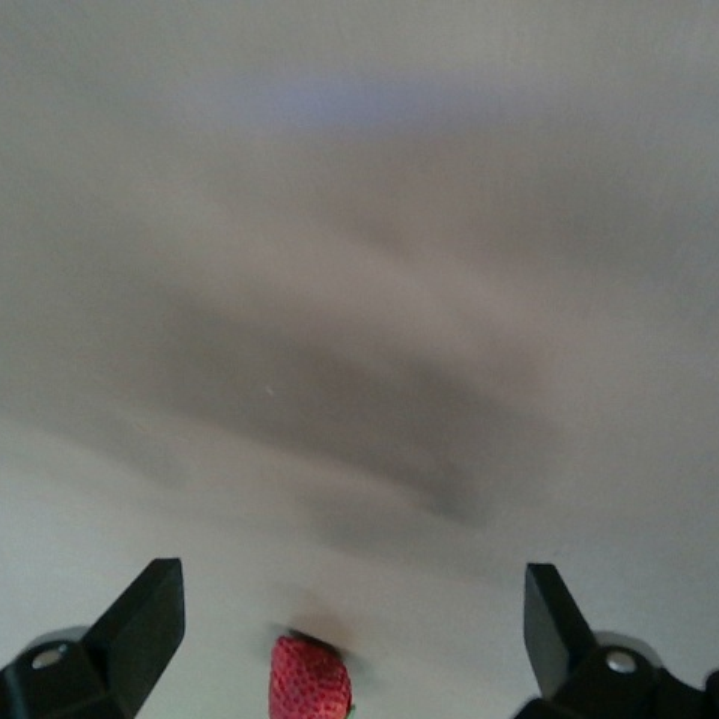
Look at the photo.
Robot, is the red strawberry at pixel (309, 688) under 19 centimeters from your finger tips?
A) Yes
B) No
A
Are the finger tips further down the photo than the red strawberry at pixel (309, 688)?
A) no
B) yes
A
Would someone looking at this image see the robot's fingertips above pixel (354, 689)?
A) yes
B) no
A
